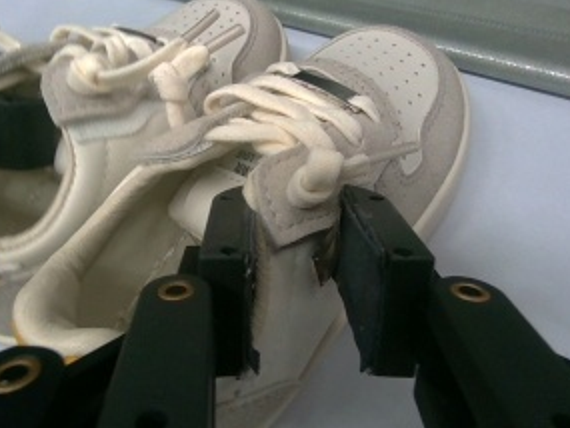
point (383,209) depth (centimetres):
8.9
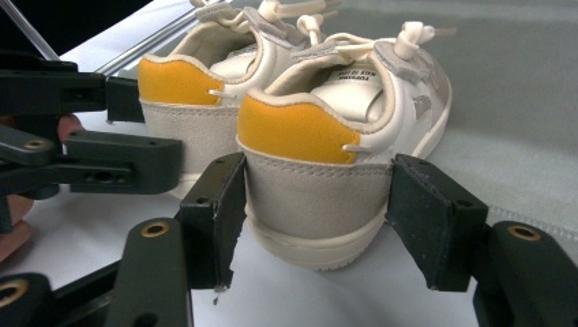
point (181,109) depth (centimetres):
12.0
